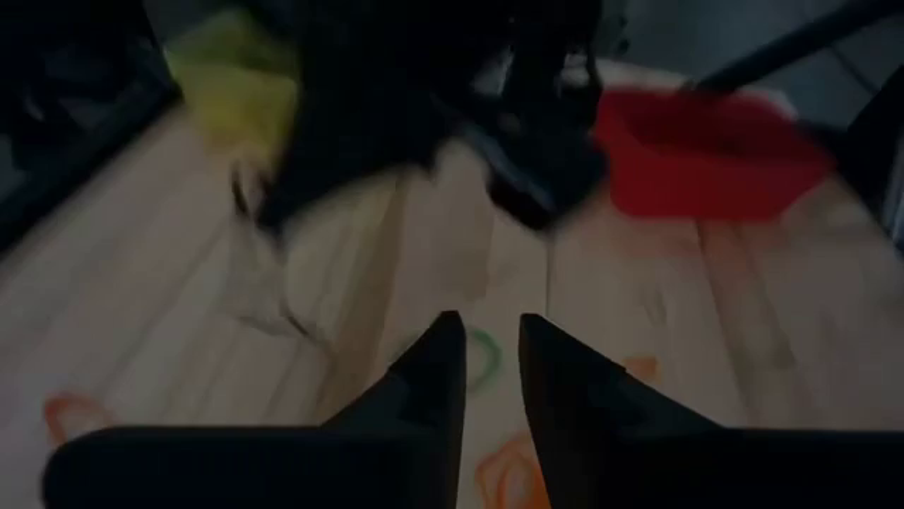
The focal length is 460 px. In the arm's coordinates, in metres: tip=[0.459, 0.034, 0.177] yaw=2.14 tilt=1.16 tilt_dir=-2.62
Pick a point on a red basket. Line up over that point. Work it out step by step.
Red basket: at (714, 160)
Going straight down, the gripper lands: below the picture
Offset right in the picture ≈ 0.215 m
Offset up in the picture ≈ 0.266 m
Picture right, in the arm's axes = (cos(yaw), sin(yaw)) = (cos(2.14), sin(2.14)) = (-0.539, 0.842)
Picture up, in the arm's axes = (-sin(yaw), cos(yaw)) = (-0.842, -0.539)
Move = offset right × picture right + offset up × picture up = 0.215 × (-0.539, 0.842) + 0.266 × (-0.842, -0.539) = (-0.340, 0.038) m
Target = tip + move = (0.459, 0.034) + (-0.340, 0.038) = (0.119, 0.072) m
Distance to move = √((-0.340)² + 0.038²) = 0.342 m
Lined up before moving (within 0.02 m)? 0.342 ≥ 0.02, so no
